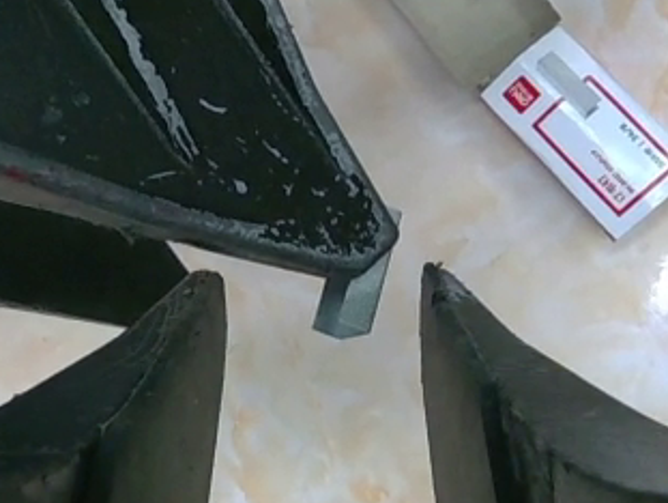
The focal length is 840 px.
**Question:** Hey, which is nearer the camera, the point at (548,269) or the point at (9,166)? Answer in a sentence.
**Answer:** From the camera's viewpoint, the closer of the point at (548,269) and the point at (9,166) is the point at (9,166).

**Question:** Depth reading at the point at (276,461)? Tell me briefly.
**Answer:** The point at (276,461) sits 35.3 cm from the camera.

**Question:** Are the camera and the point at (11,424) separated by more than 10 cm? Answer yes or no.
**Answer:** no

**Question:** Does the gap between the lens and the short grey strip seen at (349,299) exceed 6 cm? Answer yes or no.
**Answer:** yes

